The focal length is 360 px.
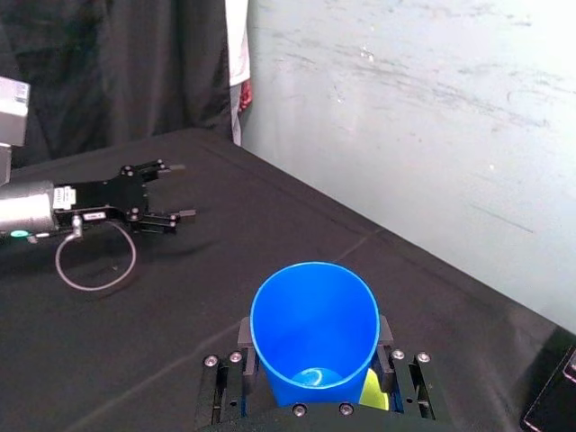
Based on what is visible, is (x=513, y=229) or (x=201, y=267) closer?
(x=201, y=267)

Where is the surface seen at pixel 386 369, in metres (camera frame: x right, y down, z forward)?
(0.041, 0.064, 0.153)

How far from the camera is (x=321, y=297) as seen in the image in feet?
0.611

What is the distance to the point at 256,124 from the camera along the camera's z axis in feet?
4.061

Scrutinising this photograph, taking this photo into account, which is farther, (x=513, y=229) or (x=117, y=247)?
(x=513, y=229)

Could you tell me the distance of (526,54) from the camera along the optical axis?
1.839 feet

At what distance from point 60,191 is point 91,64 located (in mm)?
500

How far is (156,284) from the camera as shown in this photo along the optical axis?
449mm

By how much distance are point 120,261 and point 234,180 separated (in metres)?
0.270

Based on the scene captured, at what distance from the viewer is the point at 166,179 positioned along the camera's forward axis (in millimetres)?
675

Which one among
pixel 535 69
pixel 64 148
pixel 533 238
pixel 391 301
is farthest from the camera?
pixel 64 148

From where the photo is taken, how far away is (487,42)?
597 mm

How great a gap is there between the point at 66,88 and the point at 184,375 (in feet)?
2.262

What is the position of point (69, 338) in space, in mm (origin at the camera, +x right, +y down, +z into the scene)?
(-240, 127, 380)

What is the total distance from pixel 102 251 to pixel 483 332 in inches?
19.79

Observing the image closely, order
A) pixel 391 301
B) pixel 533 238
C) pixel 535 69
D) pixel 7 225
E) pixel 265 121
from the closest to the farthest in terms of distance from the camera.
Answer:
1. pixel 7 225
2. pixel 391 301
3. pixel 535 69
4. pixel 533 238
5. pixel 265 121

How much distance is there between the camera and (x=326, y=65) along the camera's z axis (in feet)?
2.935

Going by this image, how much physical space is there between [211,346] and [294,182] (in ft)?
1.242

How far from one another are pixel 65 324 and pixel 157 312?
0.330 ft

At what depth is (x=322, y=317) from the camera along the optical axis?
19.1 cm

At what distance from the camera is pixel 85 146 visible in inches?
32.42

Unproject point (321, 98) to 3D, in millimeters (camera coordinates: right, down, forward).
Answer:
(80, -331, 949)
